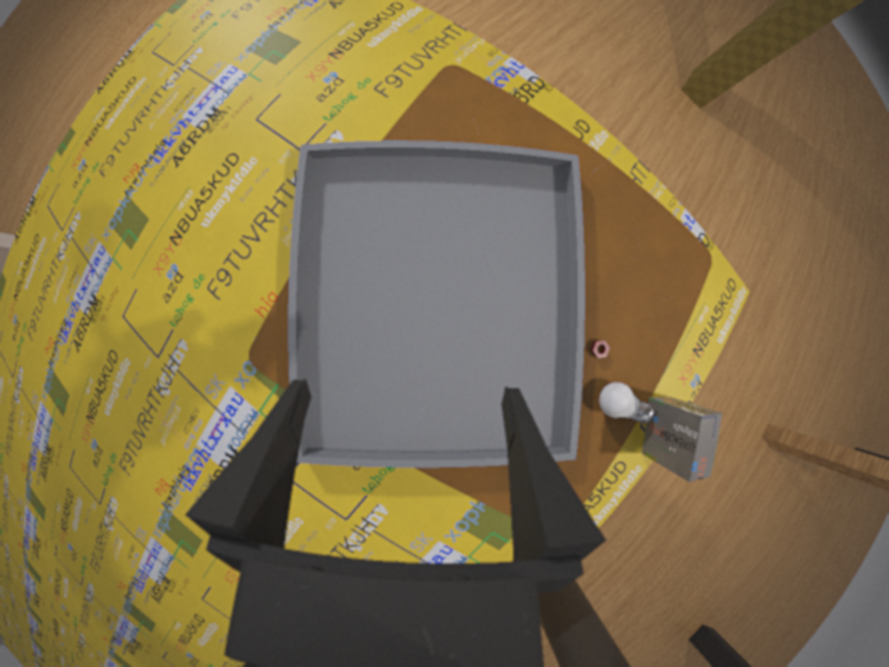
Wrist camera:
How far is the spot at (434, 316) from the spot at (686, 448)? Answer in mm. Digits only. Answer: 217
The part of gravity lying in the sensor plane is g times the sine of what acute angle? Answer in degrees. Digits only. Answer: 5
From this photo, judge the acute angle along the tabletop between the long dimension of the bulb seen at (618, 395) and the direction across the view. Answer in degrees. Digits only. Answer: 25
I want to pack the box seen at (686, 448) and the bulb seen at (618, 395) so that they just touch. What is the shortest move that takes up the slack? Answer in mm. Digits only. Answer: 8
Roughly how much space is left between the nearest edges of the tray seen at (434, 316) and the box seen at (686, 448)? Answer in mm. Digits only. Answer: 77
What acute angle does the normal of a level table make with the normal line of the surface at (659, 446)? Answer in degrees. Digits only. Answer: 90
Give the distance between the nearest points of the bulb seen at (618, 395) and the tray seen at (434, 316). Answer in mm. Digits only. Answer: 21
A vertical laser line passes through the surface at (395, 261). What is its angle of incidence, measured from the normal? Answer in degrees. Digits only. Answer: 0
